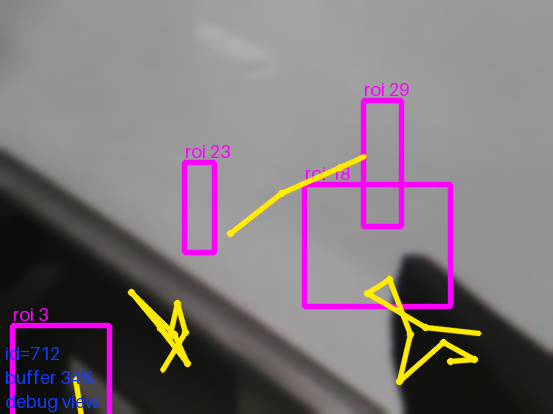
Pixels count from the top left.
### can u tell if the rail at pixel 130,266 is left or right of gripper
Left.

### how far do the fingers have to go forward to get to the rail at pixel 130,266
20.8 cm from the fingertips.

